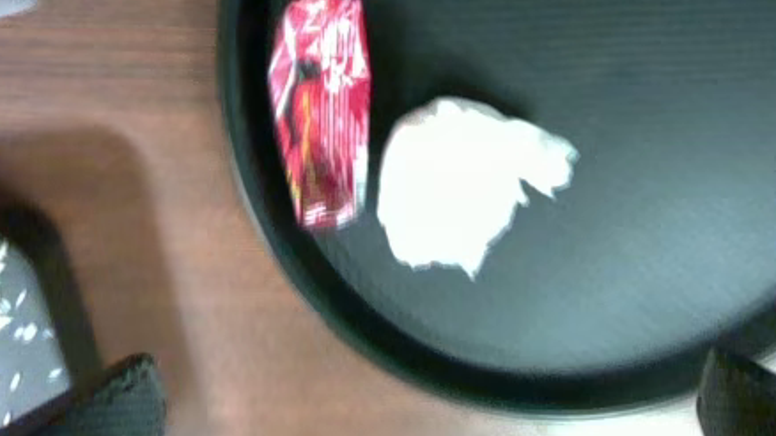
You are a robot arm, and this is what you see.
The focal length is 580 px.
[request] Relative to the gripper's current aim, how far over and up or down is the black tray at pixel (620,11)?
[reply] Approximately 84mm to the right and 26mm up.
[request] how far till the fingertips are even with the white napkin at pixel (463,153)
[reply] 157mm from the fingertips.
[request] up or down in the picture so the gripper points at the red snack wrapper
[reply] Shift up.
[request] Given the gripper's current pointing direction, how far ahead of the fingertips is the red snack wrapper?
[reply] Estimated 144mm.
